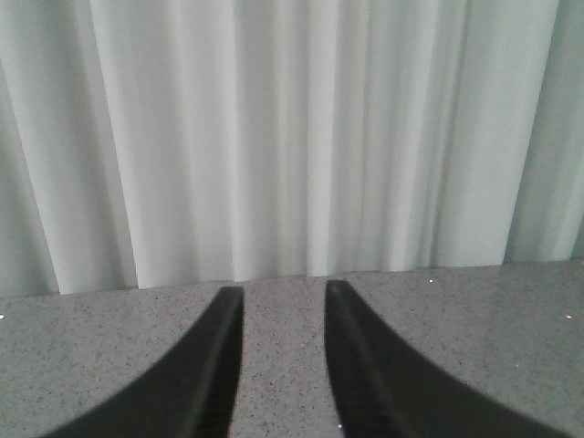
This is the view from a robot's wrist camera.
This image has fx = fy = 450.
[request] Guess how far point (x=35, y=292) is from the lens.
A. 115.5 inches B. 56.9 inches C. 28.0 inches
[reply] C.
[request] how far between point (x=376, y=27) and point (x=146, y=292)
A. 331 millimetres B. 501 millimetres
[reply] B.
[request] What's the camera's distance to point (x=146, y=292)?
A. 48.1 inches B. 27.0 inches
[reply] B.
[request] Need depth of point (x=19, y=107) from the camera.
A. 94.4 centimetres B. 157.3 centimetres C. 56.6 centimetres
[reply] C.
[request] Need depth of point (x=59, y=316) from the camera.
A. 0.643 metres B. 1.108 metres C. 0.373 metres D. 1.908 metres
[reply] A.
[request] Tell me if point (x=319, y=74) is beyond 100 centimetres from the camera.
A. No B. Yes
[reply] A.
